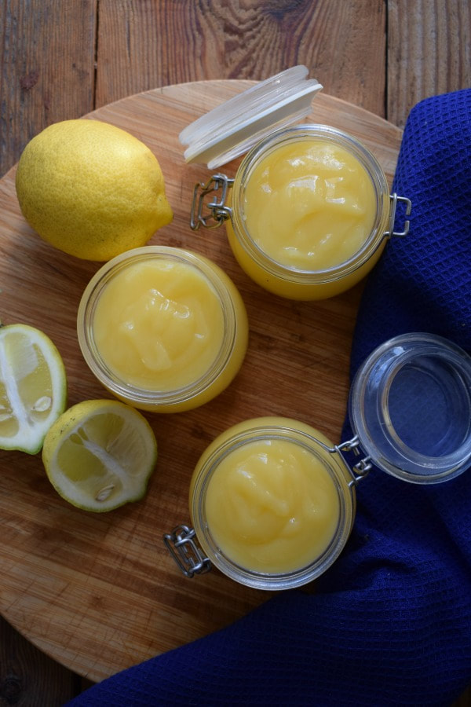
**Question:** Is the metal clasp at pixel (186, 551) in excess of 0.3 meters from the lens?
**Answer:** Yep

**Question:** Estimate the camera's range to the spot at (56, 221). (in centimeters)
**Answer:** Approximately 46.6 centimeters

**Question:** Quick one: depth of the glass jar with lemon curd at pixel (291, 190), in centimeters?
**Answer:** Approximately 45.4 centimeters

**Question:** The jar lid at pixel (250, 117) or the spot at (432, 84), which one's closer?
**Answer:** The jar lid at pixel (250, 117)

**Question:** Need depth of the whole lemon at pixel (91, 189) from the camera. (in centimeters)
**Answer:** Approximately 45.6 centimeters

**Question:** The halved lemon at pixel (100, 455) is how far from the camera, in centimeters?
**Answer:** Approximately 49.7 centimeters

